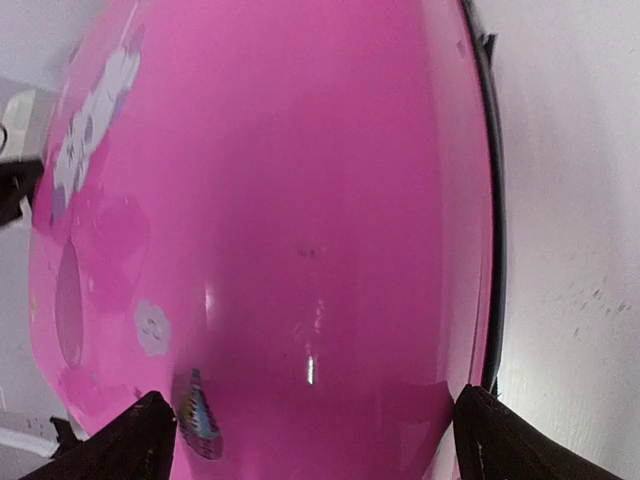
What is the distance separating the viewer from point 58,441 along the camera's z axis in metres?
0.450

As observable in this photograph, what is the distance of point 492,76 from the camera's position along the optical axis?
25.8 centimetres

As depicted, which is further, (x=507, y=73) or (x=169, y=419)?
(x=507, y=73)

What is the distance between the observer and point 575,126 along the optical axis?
21.7 cm

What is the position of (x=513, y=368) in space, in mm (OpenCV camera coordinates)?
(161, 103, 232)

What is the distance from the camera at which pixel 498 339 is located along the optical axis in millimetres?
242

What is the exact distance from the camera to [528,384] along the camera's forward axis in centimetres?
22.3

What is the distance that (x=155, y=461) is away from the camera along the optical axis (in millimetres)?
80

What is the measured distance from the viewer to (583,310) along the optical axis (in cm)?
20.6

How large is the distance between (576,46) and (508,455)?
33.2 centimetres

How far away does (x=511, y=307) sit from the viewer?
23.9cm

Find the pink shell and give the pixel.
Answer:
(300, 220)

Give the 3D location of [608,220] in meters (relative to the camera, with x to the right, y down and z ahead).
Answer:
(0.231, -0.016, 0.199)

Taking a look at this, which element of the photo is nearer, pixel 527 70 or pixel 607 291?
pixel 607 291

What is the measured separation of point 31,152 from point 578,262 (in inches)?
28.75

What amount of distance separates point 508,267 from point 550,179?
0.081 metres

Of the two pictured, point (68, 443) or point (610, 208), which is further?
point (68, 443)

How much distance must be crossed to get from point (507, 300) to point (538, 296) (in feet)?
0.086
